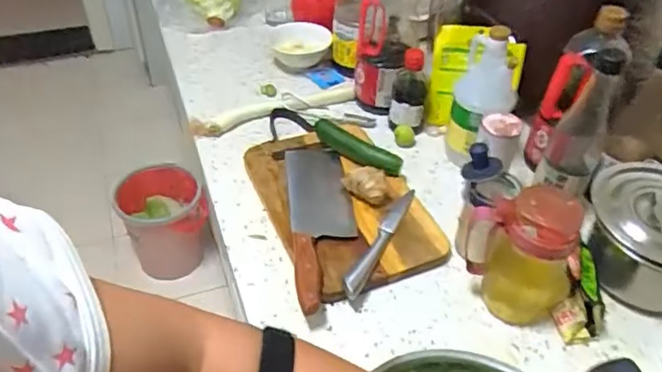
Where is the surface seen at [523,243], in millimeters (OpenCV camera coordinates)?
(203, 60, 589)

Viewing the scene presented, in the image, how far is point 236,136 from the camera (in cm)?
89.2

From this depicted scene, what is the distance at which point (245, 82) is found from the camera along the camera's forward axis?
1020 millimetres

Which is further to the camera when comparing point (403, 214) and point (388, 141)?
point (388, 141)

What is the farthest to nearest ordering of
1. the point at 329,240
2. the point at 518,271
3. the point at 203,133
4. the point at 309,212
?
the point at 309,212, the point at 203,133, the point at 329,240, the point at 518,271

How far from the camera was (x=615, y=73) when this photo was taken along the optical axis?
657 millimetres

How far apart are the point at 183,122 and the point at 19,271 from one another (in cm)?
209.9

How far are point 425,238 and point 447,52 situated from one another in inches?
12.71

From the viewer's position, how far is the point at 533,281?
627 mm

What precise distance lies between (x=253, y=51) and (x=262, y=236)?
0.466 m

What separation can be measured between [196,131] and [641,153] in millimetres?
672

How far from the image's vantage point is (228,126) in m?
0.905

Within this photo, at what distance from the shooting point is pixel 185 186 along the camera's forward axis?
163.5 cm

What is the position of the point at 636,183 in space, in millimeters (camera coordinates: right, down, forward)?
(385, -3, 701)

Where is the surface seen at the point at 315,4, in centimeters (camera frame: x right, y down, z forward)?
(-3.0, -35.0, 107.8)

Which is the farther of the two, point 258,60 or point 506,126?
point 258,60

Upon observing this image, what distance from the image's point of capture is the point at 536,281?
0.625m

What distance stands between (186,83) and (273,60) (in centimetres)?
16.6

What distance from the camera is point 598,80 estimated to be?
672mm

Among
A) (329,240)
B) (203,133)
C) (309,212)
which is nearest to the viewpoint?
(329,240)

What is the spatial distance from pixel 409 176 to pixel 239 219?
27.0 centimetres

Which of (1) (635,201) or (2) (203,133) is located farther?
(2) (203,133)

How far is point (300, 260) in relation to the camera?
0.680 m
